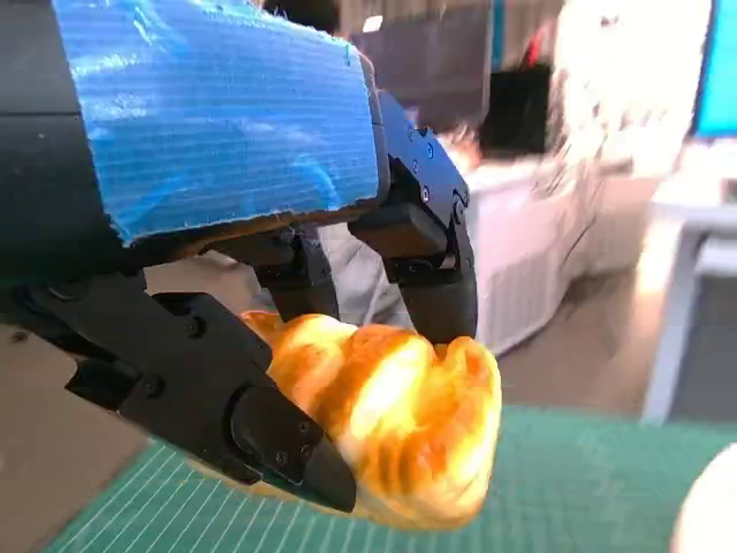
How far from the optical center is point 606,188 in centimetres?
206.9

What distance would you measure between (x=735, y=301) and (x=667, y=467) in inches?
31.26

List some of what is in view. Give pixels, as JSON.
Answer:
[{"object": "bread", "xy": [390, 426]}]

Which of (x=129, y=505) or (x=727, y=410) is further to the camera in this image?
(x=727, y=410)

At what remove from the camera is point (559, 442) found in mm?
274

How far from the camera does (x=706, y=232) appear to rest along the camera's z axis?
80.6cm

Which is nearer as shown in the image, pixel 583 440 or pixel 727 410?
pixel 583 440

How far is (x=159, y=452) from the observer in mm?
269

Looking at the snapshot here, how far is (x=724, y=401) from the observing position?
2.924 ft

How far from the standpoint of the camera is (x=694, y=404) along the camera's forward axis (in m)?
0.918

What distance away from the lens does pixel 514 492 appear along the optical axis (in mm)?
236

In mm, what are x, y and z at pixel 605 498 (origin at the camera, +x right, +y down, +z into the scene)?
(123, 113, 231)

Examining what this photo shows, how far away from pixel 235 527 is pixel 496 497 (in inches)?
5.18

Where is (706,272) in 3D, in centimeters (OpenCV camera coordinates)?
(64.5, -1.3, 84.9)

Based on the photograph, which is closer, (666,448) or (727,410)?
(666,448)

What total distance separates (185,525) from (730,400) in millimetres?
1056

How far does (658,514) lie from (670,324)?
32.17 inches

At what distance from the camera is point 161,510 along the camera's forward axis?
22.7cm
